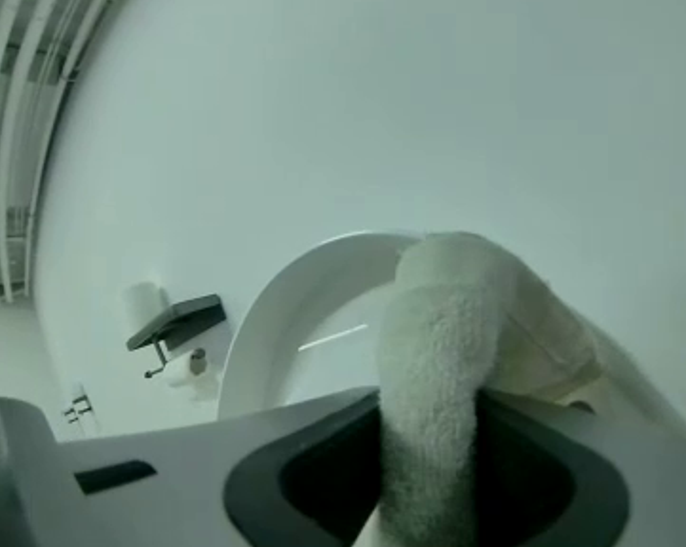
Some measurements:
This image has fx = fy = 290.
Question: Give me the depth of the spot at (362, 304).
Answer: Roughly 22.7 centimeters.

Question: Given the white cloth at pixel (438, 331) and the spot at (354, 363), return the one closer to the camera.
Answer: It's the white cloth at pixel (438, 331).

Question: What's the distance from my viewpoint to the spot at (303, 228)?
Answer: Somewhere near 41.5 centimeters.

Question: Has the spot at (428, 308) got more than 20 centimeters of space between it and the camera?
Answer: Nope

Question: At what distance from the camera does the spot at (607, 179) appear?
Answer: 20.7 centimeters or so.

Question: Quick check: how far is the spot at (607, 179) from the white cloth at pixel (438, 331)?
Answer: Roughly 29.4 centimeters in a straight line.

